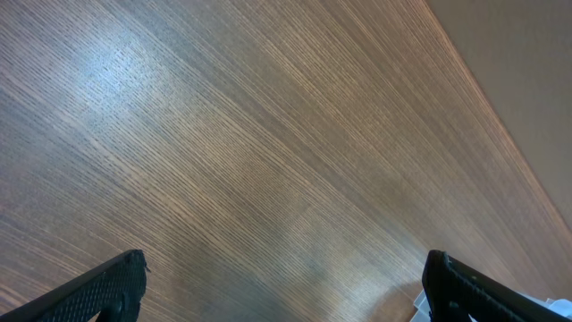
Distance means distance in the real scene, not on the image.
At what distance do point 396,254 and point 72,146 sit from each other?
36.0 cm

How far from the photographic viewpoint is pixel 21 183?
23.0 centimetres

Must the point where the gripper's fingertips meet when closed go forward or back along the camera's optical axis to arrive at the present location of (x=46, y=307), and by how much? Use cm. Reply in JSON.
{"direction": "back", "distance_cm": 3.6}

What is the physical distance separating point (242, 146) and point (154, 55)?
0.11m

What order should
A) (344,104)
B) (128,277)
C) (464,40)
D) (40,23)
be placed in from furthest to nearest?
1. (464,40)
2. (344,104)
3. (40,23)
4. (128,277)

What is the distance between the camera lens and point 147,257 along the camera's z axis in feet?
0.87

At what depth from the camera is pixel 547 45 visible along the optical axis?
298mm

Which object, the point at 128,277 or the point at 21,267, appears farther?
the point at 21,267

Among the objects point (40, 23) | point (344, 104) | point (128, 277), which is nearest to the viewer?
point (128, 277)

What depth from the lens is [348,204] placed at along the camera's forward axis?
0.33 metres

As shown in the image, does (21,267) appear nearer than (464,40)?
Yes

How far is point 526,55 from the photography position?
12.58 inches

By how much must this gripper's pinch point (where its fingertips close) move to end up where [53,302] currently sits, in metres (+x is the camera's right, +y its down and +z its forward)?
(-0.049, -0.004, -0.034)

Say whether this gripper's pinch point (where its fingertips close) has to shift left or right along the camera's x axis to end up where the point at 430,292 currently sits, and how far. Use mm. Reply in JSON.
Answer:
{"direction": "right", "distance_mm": 46}

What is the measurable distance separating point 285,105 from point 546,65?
28.9 cm

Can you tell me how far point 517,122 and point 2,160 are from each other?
57.0 cm

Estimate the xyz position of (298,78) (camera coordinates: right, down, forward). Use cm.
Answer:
(1.1, -8.7, 30.3)

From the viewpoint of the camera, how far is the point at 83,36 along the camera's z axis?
0.779 ft

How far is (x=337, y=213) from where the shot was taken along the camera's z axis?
0.33 meters

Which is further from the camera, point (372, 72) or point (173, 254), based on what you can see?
point (372, 72)

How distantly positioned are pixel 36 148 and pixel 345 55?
0.30 m

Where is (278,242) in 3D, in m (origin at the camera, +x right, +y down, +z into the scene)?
(-0.009, 0.085, 0.307)

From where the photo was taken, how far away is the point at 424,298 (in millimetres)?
376

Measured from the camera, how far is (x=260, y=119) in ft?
0.96

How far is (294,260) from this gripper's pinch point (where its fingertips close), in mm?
231

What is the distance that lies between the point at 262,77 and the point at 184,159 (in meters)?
0.11

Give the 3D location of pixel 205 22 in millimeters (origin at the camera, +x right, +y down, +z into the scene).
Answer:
(-77, -129, 269)
